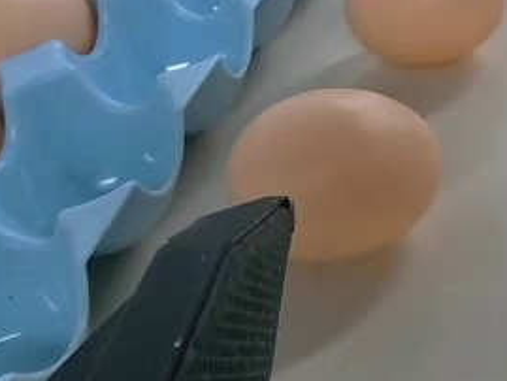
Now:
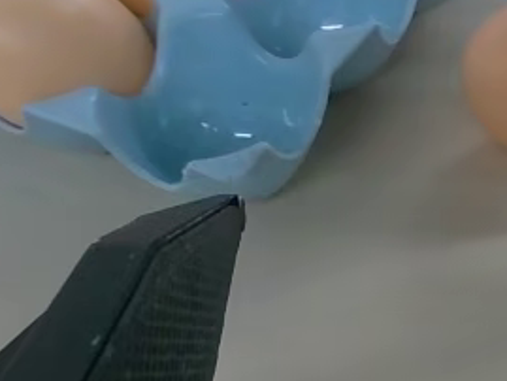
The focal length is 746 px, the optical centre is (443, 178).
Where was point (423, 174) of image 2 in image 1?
hidden
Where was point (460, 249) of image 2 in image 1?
[283, 375]
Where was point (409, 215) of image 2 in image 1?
hidden
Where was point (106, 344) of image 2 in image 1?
on the gripper
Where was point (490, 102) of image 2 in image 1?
hidden
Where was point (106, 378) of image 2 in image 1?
on the gripper
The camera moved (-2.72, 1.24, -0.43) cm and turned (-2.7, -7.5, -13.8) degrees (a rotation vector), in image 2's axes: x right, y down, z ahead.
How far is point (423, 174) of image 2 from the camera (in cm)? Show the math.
Same point in image 1: hidden, so can't triangulate
Depth by eye ~ 19.9 cm
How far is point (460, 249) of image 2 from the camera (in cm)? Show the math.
Same point in image 1: (283, 375)
Lens distortion: small
Corrected for the turn = (283, 375) rotated by (2.7, 7.5, 13.8) degrees = (347, 303)
Disparity in x = 347 - 460 = -113 px
Pixels from centre = 347 - 443 = -96 px
Depth = (focal length * move right - pixels from centre * move ahead) / disparity = (746 * (-2.72) - (-96) * (-0.43)) / (-113) = (-2029.12 - 41.28) / (-113) = -2070.4 / (-113) = 18.3 cm
